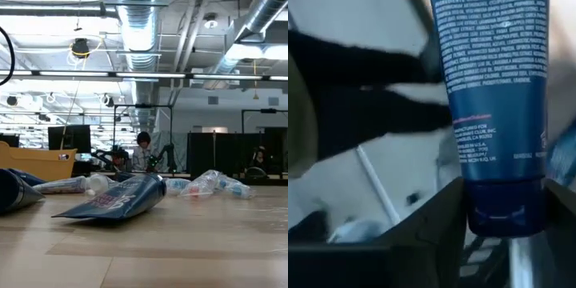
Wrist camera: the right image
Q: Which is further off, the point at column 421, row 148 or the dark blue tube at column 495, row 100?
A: point at column 421, row 148
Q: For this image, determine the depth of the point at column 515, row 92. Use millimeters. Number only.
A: 77
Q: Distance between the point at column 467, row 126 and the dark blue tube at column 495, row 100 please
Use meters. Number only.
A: 0.012
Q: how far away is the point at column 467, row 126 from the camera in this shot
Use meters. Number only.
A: 0.084
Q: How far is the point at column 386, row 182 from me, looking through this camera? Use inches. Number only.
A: 69.9
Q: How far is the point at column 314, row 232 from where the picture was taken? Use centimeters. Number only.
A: 222.1
